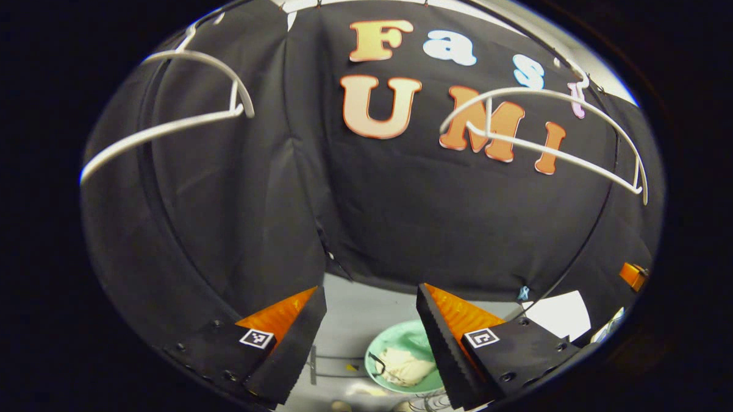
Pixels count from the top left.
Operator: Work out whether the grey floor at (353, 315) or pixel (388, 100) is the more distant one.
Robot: grey floor at (353, 315)
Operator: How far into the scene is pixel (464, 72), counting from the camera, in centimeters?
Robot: 54.7
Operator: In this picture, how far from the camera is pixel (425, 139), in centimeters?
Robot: 71.3
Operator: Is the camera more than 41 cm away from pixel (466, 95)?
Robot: yes
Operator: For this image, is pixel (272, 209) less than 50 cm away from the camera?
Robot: no
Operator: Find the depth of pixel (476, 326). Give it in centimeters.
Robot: 7.2
